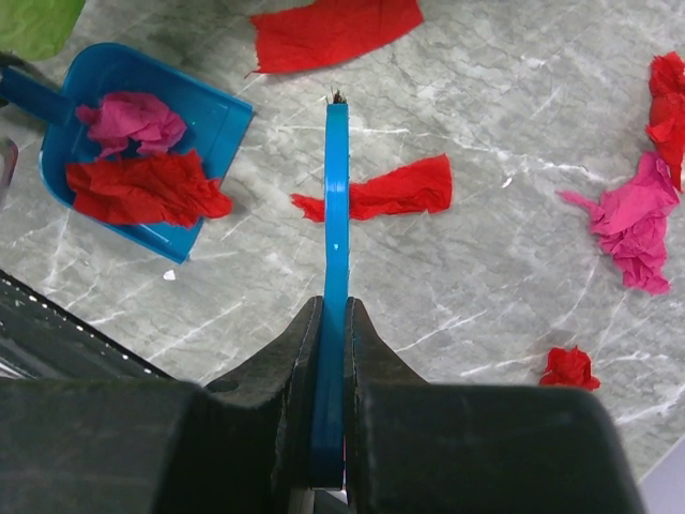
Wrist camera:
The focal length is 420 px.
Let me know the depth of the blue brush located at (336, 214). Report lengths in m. Somewhere near 0.144 m.
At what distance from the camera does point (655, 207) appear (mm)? About 300 mm.
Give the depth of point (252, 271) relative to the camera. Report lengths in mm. It's 323 mm away.
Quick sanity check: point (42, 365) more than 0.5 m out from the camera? No.
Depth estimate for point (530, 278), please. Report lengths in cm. Around 32.6 cm.
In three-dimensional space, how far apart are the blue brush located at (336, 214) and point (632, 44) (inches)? I'd say 11.1 in.
